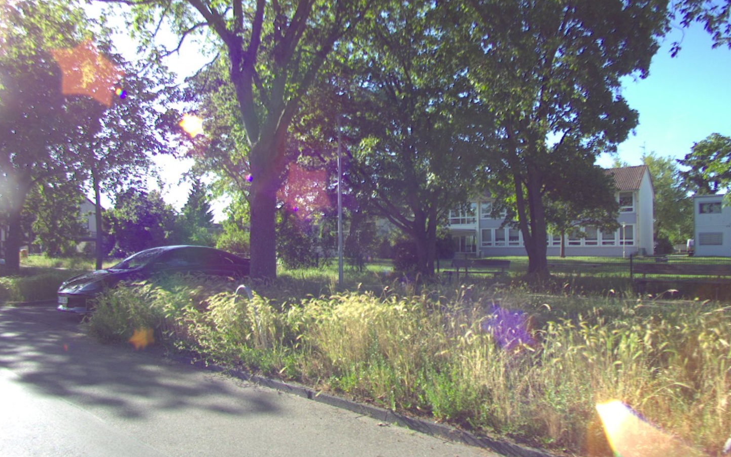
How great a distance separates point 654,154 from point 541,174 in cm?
7100

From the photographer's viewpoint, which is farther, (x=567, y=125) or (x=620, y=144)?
(x=620, y=144)

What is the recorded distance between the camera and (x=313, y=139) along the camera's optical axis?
1544cm

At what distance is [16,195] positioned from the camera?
21857 millimetres

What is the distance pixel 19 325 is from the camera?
9738mm

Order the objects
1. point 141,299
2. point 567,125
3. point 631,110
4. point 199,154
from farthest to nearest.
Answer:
point 199,154 > point 567,125 > point 631,110 > point 141,299

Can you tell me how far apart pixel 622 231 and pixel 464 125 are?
51.3m

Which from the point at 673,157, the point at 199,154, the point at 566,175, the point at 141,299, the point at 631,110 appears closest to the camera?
the point at 141,299

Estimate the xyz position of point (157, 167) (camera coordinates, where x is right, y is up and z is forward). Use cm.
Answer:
(-1021, 289, 2434)

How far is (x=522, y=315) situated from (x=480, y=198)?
1582 centimetres

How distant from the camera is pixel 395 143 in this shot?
18.6 meters

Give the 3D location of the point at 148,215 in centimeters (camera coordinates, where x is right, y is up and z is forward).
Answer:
(-1426, 83, 3269)

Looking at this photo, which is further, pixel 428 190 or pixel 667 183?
pixel 667 183

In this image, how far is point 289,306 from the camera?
783 cm

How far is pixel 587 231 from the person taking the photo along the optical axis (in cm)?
6022

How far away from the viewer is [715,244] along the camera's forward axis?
180ft

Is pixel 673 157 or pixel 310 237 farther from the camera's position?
pixel 673 157

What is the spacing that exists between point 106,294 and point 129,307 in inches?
30.6

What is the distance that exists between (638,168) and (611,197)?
54.6 metres

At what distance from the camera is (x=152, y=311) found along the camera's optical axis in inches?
294

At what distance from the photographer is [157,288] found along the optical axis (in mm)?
8017

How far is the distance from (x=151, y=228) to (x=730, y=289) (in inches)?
1156

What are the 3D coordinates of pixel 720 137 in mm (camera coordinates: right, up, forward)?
(11810, 2966, 17540)
